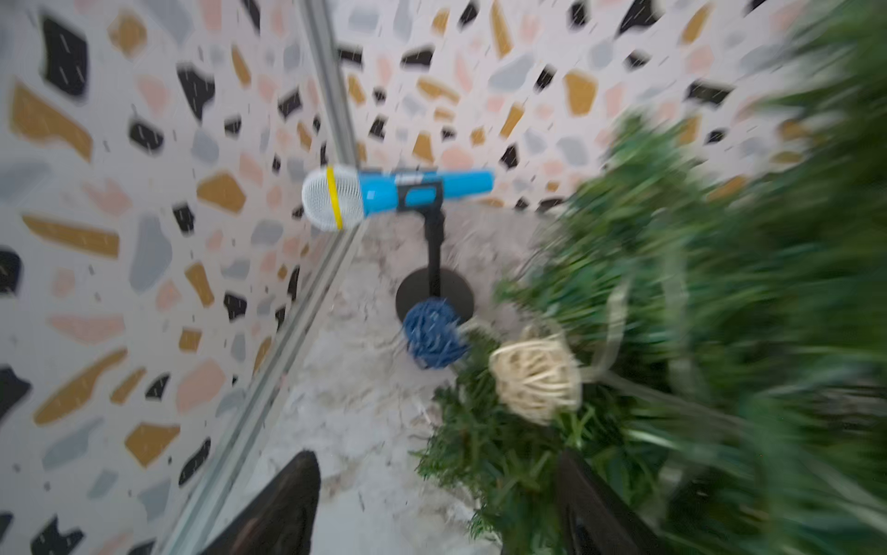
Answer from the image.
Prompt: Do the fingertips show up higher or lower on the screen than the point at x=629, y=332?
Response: The fingertips are lower in the 2D image.

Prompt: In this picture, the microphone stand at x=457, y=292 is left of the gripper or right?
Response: Going by the photo, right.

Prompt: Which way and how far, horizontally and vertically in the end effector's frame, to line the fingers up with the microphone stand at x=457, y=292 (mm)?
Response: Move the gripper 30 millimetres right and 134 millimetres down.

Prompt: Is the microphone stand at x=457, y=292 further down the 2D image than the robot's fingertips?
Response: No.

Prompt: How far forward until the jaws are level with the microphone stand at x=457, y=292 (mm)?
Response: Around 364 millimetres to go.

